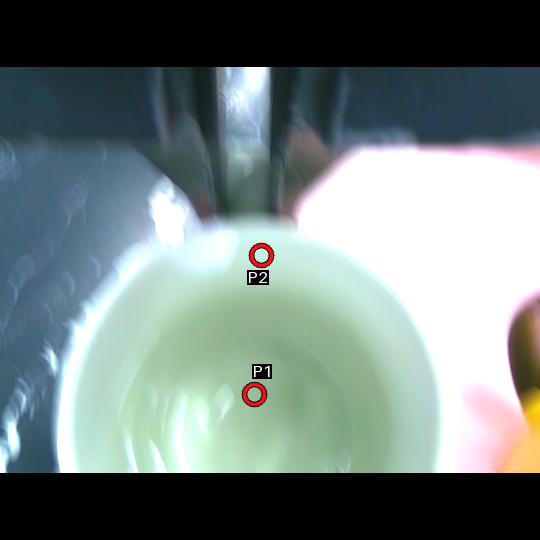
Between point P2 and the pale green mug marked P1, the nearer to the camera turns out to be point P2.
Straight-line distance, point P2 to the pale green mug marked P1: 65 mm.
